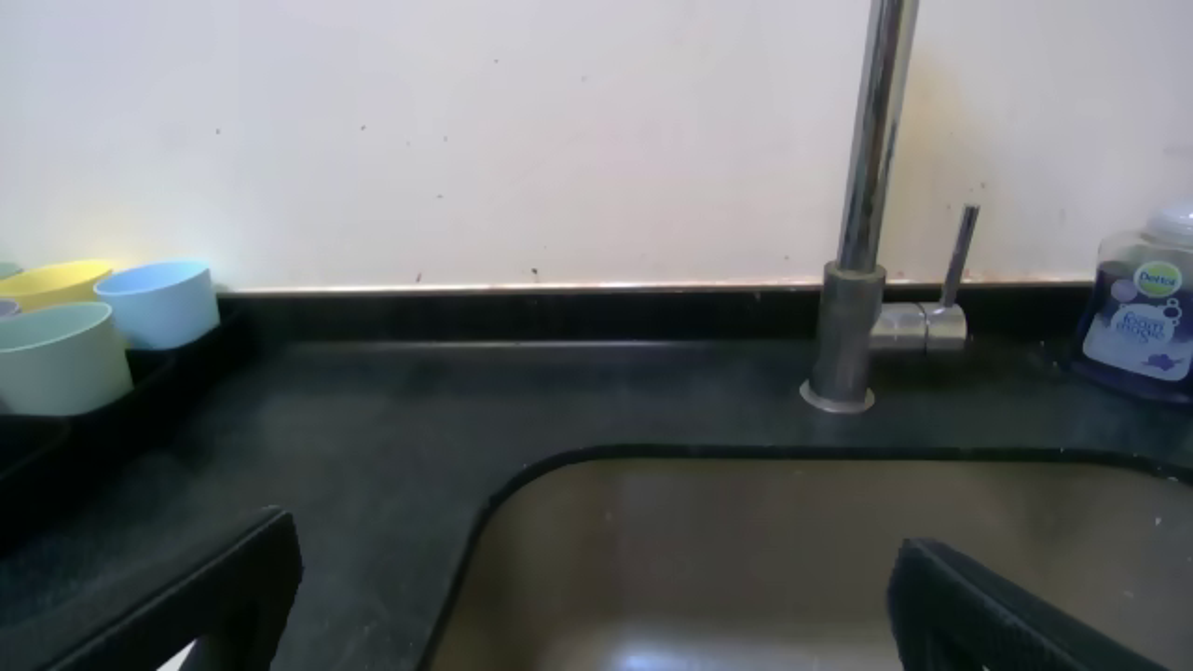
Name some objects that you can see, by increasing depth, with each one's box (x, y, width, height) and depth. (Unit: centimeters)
- metal sink: [429, 460, 764, 211]; 31.7 cm
- black tray: [0, 309, 254, 243]; 35.0 cm
- light green cup: [0, 302, 132, 114]; 38.3 cm
- chrome faucet: [800, 0, 179, 412]; 39.8 cm
- purple soap bottle: [1072, 199, 121, 205]; 42.9 cm
- light blue cup: [95, 261, 125, 89]; 46.1 cm
- yellow cup: [0, 259, 112, 54]; 49.9 cm

